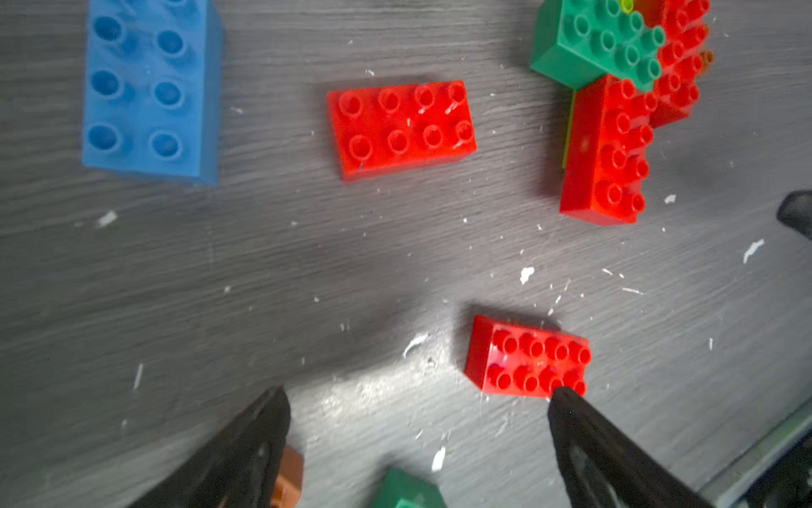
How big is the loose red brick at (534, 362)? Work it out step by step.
Actual size ≈ 6.4 cm
Edges: (468, 351), (585, 371)
Apparent size = √((585 − 468)² + (371 − 351)²) = 119 px
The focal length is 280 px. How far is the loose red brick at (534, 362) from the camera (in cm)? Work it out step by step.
Distance = focal length × actual size ÷ apparent size = 280 × 6.4 ÷ 119 = 15.1 cm
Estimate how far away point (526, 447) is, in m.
0.167
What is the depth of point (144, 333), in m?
0.108
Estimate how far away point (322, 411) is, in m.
0.129
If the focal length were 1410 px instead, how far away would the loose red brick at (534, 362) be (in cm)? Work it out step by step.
Distance = focal length × actual size ÷ apparent size = 1410 × 6.4 ÷ 119 = 75.8 cm
